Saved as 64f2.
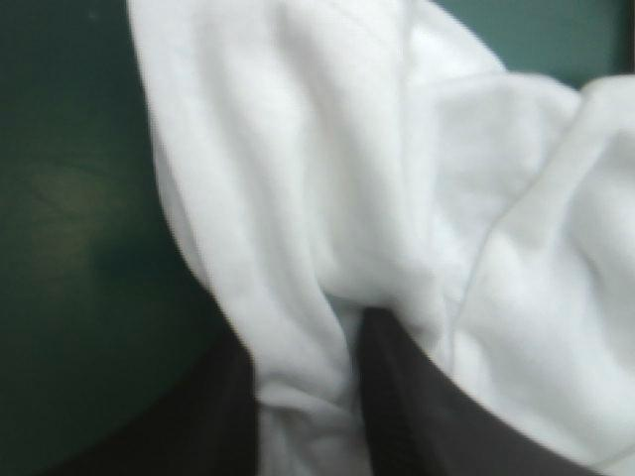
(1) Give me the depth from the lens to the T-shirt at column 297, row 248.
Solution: About 0.099 metres
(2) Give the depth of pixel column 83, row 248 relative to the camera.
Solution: About 0.113 metres
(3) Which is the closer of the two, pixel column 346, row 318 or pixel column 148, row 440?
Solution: Pixel column 148, row 440
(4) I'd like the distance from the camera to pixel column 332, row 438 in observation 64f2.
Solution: About 0.116 metres
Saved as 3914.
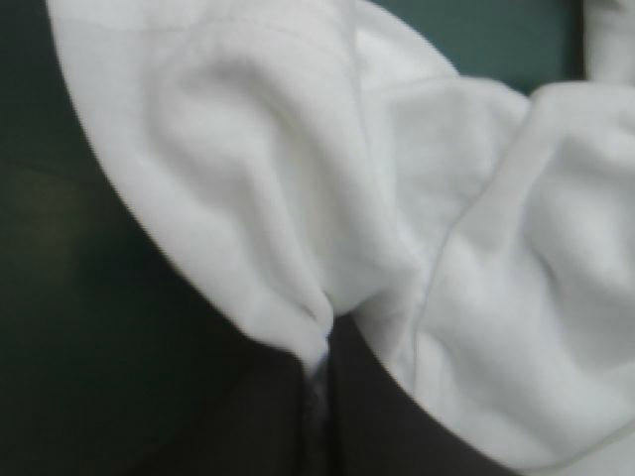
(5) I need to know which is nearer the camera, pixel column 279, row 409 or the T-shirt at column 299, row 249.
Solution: Pixel column 279, row 409
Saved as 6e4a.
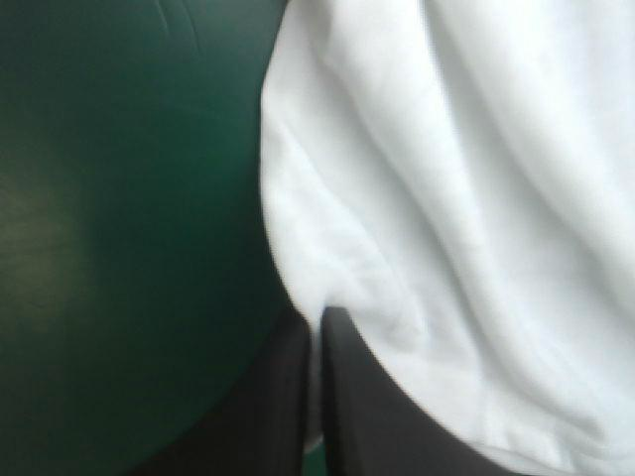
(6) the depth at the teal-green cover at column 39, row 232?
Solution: About 0.129 metres
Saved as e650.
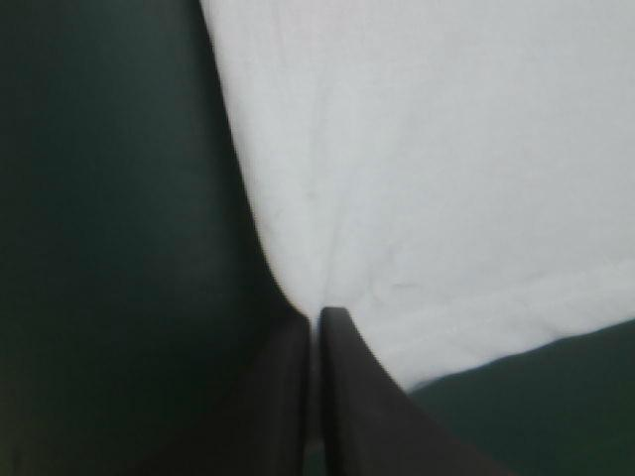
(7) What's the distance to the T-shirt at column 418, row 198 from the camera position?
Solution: About 0.213 metres
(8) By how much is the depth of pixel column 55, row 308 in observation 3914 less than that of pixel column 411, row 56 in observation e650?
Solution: 0.109 metres
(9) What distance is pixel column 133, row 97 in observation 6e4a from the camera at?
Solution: About 0.123 metres
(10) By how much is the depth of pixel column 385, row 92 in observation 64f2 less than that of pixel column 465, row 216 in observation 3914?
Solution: 0.024 metres
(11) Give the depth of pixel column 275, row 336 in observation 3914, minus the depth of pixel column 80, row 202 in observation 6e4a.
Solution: -0.030 metres
